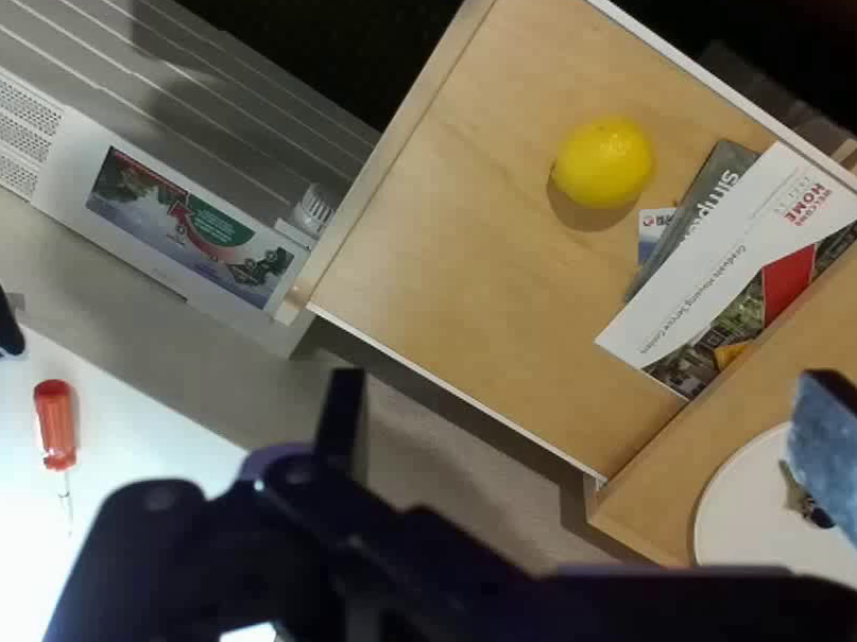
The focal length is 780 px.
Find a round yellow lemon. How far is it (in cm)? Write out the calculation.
Location: (605, 162)
Edge pixels: (575, 204), (634, 123)
Apparent span = √((634 − 575)² + (204 − 123)²) = 100 px
Physical span ≈ 7.3 cm
Distance from the camera = focal length × physical span / apparent span = 780 × 7.3 / 100 = 56.9 cm
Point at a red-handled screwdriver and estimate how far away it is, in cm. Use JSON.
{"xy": [54, 426], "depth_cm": 65.7}
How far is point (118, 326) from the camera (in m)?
0.727
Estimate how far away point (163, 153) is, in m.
0.772
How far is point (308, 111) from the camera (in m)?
1.111
